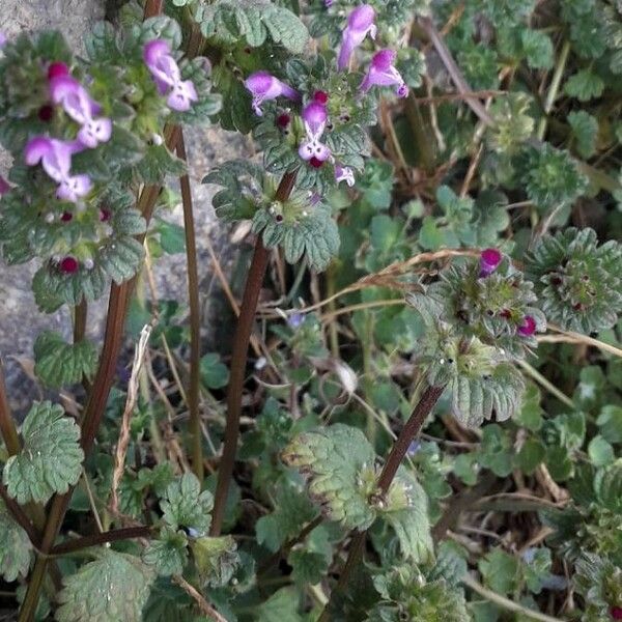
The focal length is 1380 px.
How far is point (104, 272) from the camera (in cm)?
27.5
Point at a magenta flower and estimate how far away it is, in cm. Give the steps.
Location: (169, 76)
Endpoints: (149, 41), (188, 109)
Size in the image = √((188 − 149)² + (109 − 41)²) = 78 px
Physical size ≈ 1.4 cm
Distance = focal length × physical size / size in the image = 1380 × 1.4 / 78 = 24.8 cm
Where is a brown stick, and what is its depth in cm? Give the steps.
Location: (242, 361)
Endpoints: (214, 535), (285, 174)
Size in the image = √((285 − 214)² + (535 − 174)²) = 368 px
Physical size ≈ 8.9 cm
Distance = focal length × physical size / size in the image = 1380 × 8.9 / 368 = 33.4 cm
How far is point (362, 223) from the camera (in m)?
0.422
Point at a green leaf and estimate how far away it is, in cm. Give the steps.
Location: (337, 472)
Endpoints: (313, 430), (367, 527)
Size in the image = √((367 − 313)² + (527 − 430)²) = 111 px
Physical size ≈ 2.5 cm
Distance = focal length × physical size / size in the image = 1380 × 2.5 / 111 = 31.1 cm
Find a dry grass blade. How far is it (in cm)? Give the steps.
Location: (129, 418)
Endpoints: (112, 511), (145, 324)
Size in the image = √((145 − 112)² + (511 − 324)²) = 190 px
Physical size ≈ 4.5 cm
Distance = focal length × physical size / size in the image = 1380 × 4.5 / 190 = 32.7 cm
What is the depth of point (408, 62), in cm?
37.7
